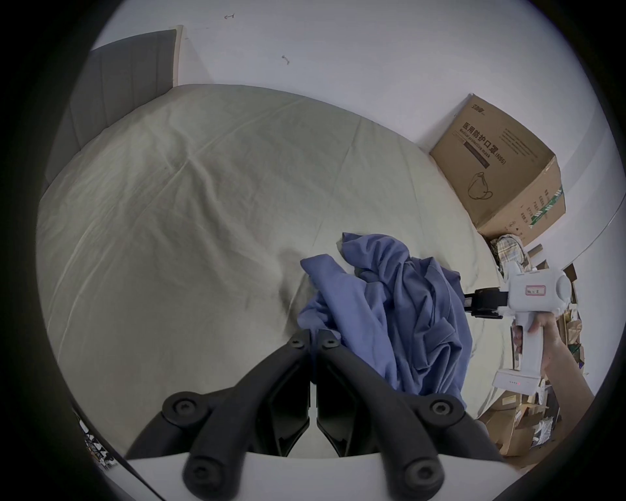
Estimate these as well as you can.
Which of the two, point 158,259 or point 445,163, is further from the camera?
Point 445,163.
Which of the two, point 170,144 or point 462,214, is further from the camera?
Point 462,214.
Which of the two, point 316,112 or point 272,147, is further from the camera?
Point 316,112.
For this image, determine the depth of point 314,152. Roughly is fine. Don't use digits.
Fifteen inches.
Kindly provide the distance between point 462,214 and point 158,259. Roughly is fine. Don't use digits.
Thirty-four inches.
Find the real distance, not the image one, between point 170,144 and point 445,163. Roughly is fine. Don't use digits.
Forty-five inches.
